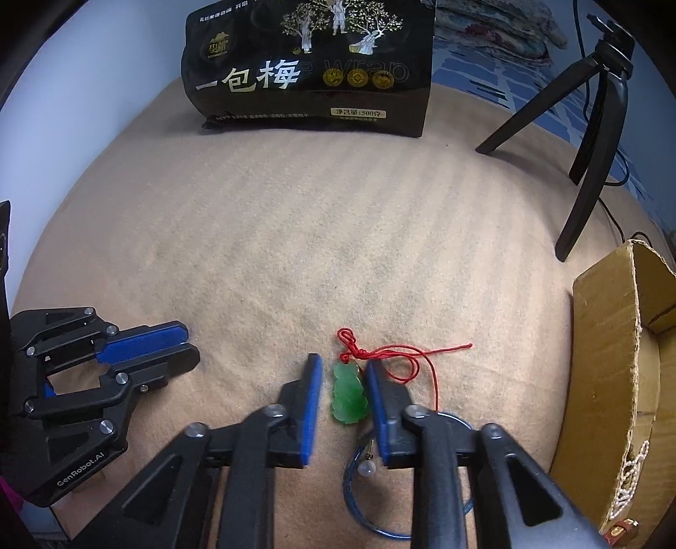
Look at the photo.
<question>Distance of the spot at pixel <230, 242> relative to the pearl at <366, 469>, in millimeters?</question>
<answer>Estimated: 152 mm.</answer>
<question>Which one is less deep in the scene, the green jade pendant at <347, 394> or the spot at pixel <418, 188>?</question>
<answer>the green jade pendant at <347, 394></answer>
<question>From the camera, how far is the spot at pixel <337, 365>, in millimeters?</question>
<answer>Close to 122 mm.</answer>
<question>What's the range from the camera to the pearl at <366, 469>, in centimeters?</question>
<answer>It's 9.9 cm away.</answer>
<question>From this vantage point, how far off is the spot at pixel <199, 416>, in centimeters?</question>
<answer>It's about 11.3 cm away.</answer>
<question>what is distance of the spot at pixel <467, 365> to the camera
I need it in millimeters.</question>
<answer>117 mm.</answer>
